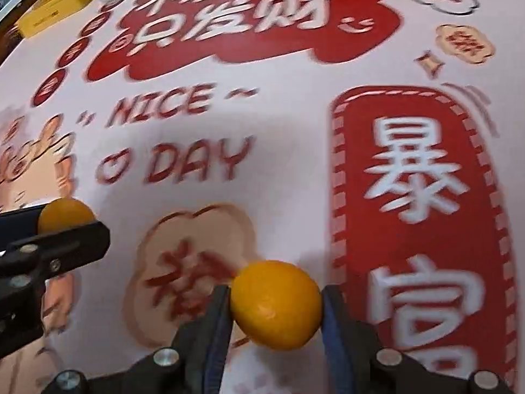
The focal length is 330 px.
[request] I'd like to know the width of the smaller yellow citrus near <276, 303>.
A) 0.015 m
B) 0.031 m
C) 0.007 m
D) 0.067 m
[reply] B
